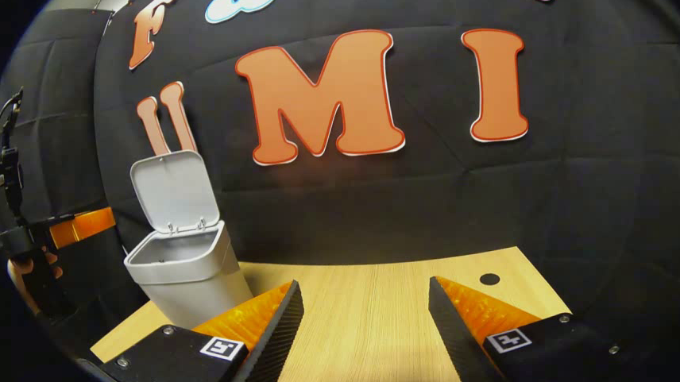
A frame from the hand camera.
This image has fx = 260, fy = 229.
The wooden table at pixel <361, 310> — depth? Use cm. 55.1 centimeters
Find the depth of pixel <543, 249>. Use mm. 589 millimeters
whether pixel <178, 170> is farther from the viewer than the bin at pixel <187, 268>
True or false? True
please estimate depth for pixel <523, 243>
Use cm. 59.7 centimeters
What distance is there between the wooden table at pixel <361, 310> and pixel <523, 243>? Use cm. 51.2 centimeters
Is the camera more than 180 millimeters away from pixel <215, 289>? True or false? True
